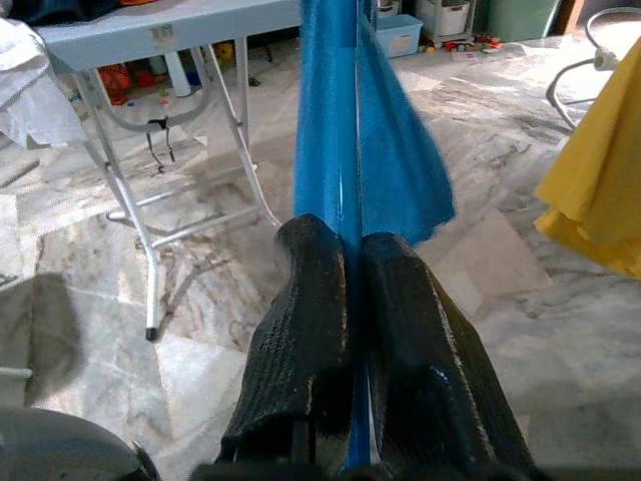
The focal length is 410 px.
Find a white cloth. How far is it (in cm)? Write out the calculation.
Position in the image: (38, 115)
Edge pixels: (43, 42), (43, 145)
Size in the image = 145 - 42 = 103 px
Actual size ~ 13.2 cm
Distance = focal length * actual size / size in the image = 410 * 13.2 / 103 = 52.5 cm
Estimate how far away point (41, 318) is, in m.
1.103
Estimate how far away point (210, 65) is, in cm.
102.2
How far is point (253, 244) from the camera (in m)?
1.241
